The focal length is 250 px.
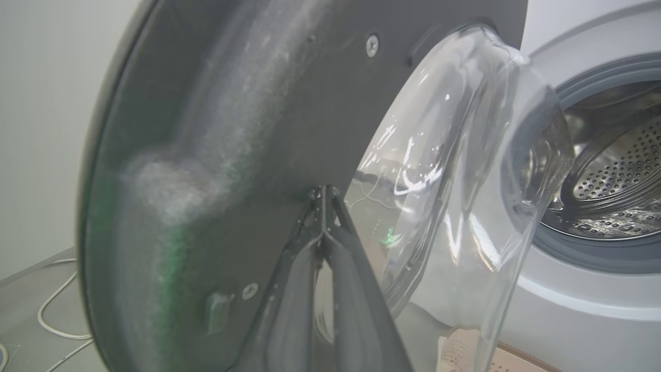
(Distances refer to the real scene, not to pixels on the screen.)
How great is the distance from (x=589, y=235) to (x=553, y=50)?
1.084 feet

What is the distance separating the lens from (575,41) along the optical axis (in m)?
0.325

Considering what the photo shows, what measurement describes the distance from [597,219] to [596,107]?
0.661 feet

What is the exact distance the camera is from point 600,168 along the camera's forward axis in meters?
0.382

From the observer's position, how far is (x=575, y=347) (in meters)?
0.459

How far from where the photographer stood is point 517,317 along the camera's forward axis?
1.643ft

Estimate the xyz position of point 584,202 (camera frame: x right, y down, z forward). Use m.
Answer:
(0.440, 0.039, 0.413)

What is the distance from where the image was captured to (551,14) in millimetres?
316

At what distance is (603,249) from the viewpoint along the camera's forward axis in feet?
1.361

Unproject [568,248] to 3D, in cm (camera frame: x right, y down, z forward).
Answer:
(42.4, 12.1, 42.6)

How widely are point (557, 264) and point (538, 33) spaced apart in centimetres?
39.2

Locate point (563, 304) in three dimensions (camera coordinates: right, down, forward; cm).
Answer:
(43.4, 23.0, 44.3)

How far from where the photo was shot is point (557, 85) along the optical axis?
0.353 metres

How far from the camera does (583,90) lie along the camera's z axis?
0.340 metres

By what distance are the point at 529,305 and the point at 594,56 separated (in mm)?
444

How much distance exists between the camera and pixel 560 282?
1.469 feet
